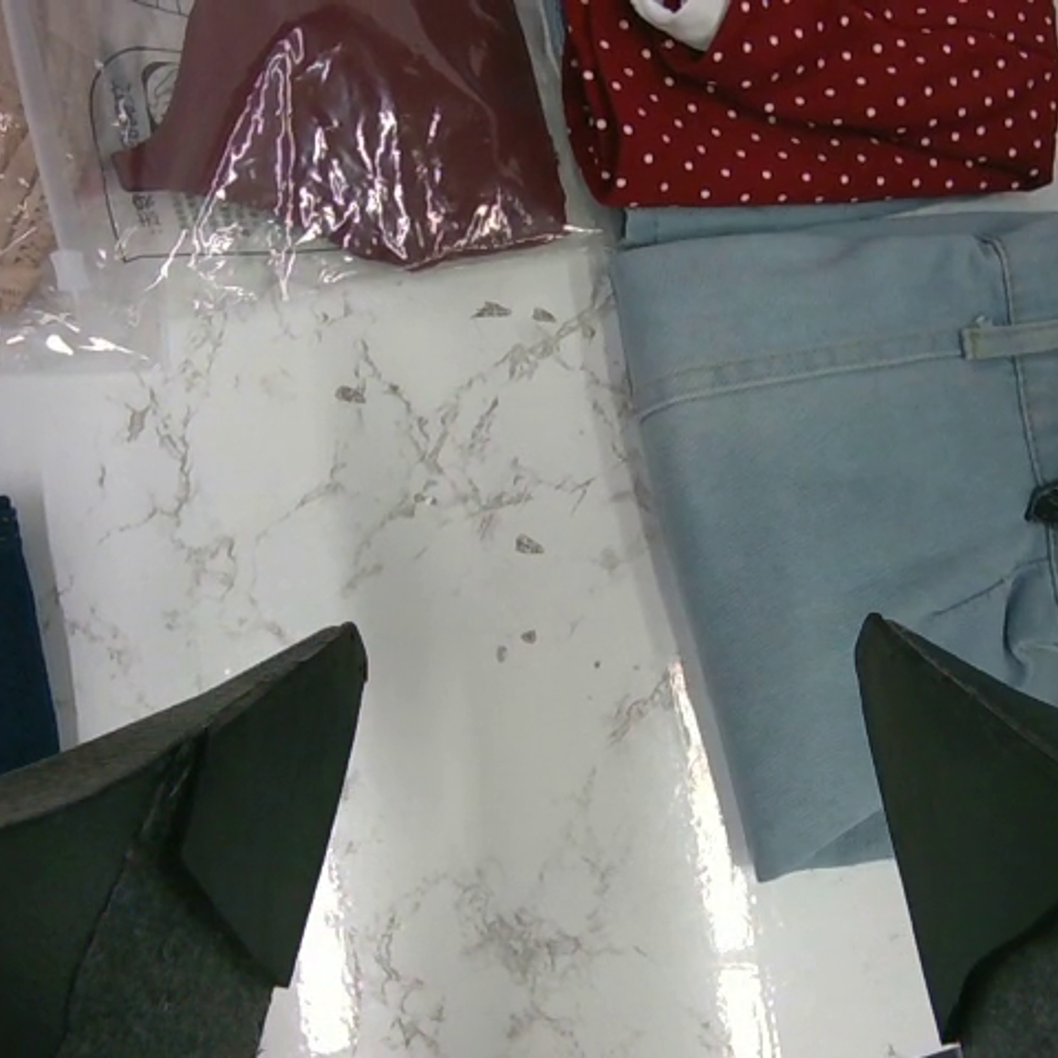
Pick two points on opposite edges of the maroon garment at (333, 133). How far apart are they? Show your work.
Physical size ≈ 13.5 cm
Edges: (155, 133), (547, 133)
Size in the image = 547 - 155 = 392 px
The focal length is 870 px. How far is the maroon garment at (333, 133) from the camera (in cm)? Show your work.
Distance = focal length * physical size / size in the image = 870 * 13.5 / 392 = 30.0 cm
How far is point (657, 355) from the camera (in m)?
0.323
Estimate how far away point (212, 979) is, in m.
0.094
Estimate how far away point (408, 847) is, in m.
0.300
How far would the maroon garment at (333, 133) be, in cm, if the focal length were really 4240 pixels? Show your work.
Distance = focal length * physical size / size in the image = 4240 * 13.5 / 392 = 146.0 cm
